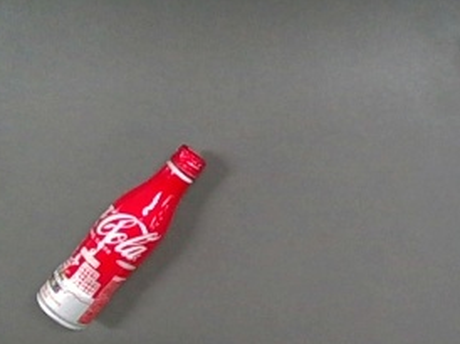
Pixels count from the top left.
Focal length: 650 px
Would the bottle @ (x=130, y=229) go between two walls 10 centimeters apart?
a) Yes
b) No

a) Yes

